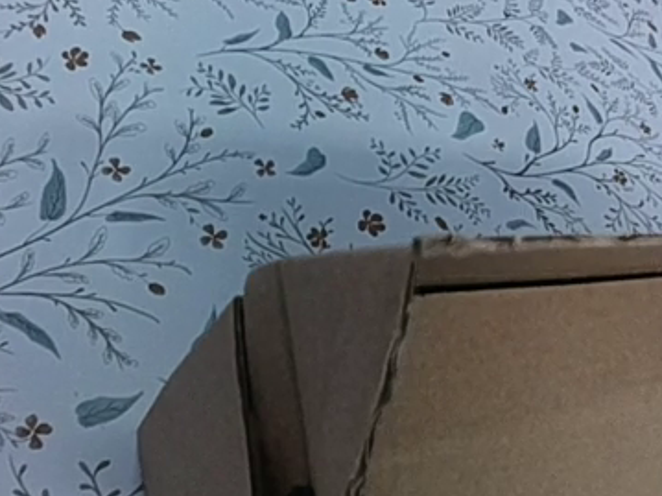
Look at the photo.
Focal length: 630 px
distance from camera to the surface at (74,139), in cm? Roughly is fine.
About 31cm.

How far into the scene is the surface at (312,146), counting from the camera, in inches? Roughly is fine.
Close to 15in.

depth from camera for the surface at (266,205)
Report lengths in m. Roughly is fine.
Close to 0.34m.

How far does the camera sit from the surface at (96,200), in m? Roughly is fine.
Maybe 0.30m.

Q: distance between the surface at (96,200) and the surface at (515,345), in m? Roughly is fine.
Somewhere around 0.24m.

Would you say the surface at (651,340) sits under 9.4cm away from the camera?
Nope

